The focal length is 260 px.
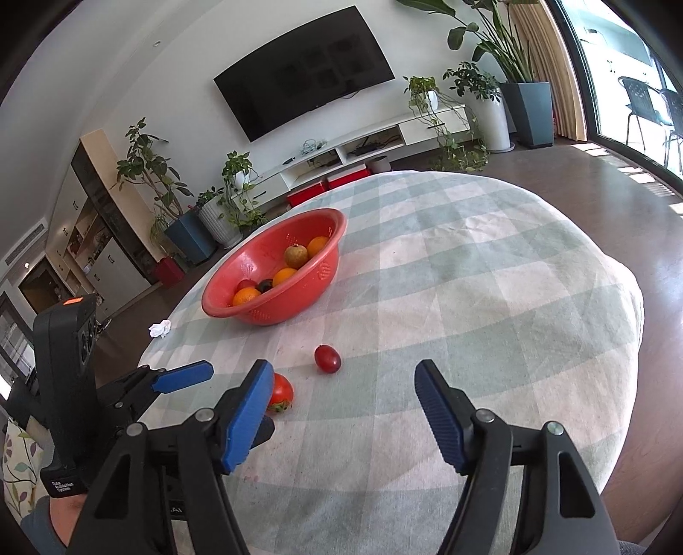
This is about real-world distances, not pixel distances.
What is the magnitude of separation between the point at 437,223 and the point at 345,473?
0.922 feet

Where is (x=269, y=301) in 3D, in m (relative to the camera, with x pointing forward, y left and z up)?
(0.230, 0.066, -0.005)

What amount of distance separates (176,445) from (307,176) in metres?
2.260

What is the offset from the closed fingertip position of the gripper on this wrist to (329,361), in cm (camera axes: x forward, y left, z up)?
(6.9, 1.1, -1.4)

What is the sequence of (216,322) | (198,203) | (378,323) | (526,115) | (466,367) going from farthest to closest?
(198,203)
(526,115)
(216,322)
(378,323)
(466,367)

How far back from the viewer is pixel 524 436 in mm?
61

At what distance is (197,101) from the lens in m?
1.636

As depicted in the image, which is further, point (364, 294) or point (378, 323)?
point (364, 294)

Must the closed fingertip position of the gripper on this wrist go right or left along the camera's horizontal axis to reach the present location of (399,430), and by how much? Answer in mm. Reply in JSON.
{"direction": "right", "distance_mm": 35}

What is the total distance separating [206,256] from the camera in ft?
7.926

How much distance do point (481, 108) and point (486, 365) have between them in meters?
2.011

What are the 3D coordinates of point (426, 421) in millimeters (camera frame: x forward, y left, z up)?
(144, -52, -78)

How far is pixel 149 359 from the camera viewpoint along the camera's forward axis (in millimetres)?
364

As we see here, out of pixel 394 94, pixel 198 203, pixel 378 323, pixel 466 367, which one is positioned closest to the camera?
pixel 466 367

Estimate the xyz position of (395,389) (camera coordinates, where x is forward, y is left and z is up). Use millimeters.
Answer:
(170, -37, -64)

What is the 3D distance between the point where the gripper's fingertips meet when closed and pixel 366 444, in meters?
0.063

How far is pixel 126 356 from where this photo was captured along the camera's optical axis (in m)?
1.857

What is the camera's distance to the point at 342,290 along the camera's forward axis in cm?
27.4

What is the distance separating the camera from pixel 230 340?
0.303 metres

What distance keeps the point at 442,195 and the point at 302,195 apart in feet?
6.509

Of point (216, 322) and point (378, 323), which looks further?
point (216, 322)

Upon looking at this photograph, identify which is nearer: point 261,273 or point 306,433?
point 306,433

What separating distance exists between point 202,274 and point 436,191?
238.8 centimetres

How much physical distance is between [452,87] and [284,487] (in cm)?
229.1

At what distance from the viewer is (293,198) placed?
214.4 centimetres

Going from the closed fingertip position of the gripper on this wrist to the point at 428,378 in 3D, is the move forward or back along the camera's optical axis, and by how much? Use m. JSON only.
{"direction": "back", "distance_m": 0.036}

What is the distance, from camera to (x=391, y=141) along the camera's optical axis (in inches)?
71.11
